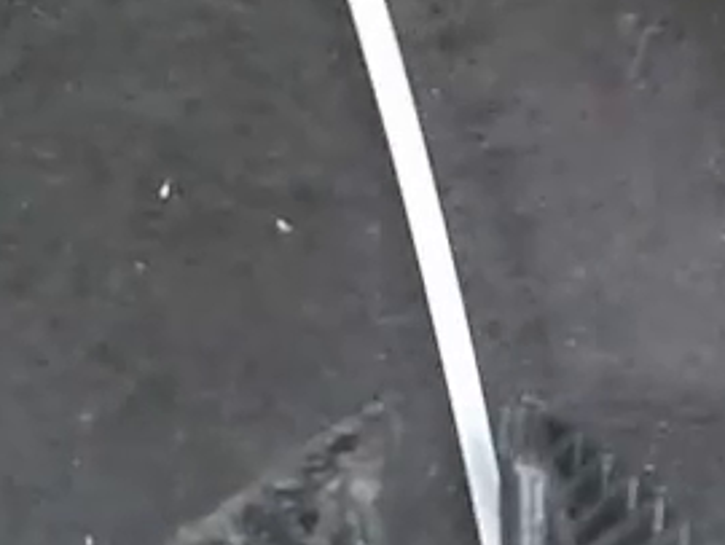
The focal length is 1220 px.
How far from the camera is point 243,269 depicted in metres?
0.140

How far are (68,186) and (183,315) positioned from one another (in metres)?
0.019

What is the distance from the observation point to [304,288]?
14.1cm

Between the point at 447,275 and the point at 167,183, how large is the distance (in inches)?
1.29

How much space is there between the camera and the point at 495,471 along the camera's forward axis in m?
0.141

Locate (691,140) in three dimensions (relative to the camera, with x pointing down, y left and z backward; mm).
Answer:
(-15, -37, -135)

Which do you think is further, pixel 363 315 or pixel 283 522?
pixel 363 315

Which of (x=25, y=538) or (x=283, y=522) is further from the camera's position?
(x=25, y=538)

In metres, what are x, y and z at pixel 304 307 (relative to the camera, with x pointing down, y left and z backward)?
(0.004, 0.007, -0.141)

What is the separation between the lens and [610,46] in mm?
134

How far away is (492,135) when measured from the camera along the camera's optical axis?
137mm

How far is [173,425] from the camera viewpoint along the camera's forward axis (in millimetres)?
144

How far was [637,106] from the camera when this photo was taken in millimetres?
135

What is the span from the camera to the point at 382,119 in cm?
13.7

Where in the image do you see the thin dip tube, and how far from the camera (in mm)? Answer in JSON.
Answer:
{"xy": [420, 194], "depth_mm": 136}

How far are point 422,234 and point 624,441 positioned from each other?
3.4cm
